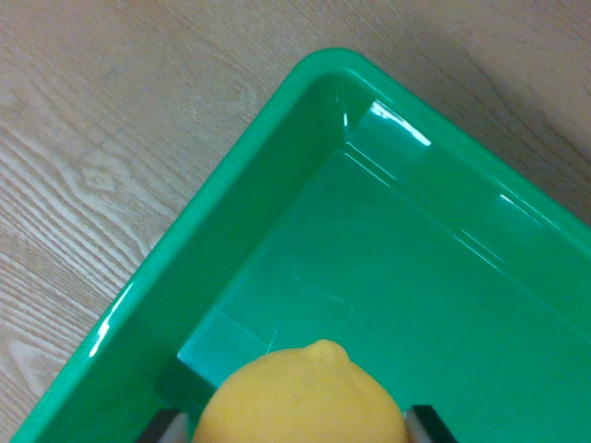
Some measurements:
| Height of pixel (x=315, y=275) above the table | 0.0 inches |
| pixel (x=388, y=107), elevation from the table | 5.3 inches |
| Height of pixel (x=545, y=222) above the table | 5.0 inches |
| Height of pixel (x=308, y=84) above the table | 5.4 inches |
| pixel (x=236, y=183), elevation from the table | 5.2 inches |
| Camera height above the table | 16.2 inches |
